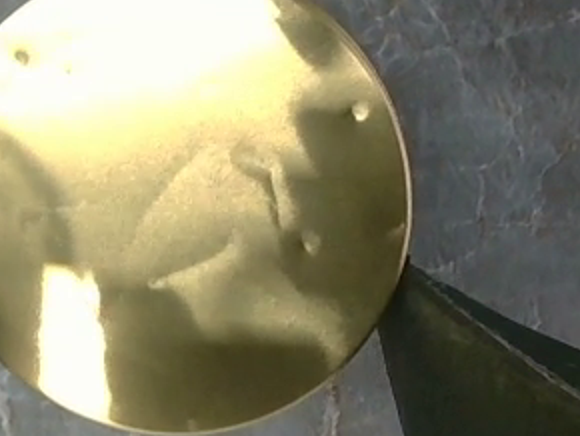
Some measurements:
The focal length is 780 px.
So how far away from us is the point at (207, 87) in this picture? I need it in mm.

121

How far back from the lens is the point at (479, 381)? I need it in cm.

11.0

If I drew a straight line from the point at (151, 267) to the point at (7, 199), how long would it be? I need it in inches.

1.0

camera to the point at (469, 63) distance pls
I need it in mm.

194

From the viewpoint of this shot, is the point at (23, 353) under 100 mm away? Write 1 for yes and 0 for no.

0

